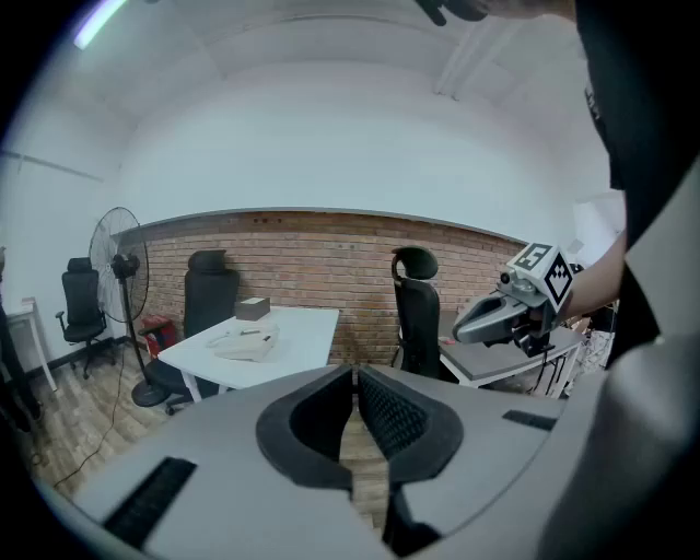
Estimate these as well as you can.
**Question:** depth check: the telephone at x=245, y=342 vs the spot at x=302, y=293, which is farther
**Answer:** spot at x=302, y=293

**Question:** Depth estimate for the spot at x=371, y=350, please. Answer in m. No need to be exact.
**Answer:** 1.27

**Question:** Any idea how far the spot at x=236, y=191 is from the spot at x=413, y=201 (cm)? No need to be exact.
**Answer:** 127

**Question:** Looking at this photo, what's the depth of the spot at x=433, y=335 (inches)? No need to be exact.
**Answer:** 25

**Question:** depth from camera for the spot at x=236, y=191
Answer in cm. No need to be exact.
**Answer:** 96

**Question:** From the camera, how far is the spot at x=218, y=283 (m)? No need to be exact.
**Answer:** 1.03

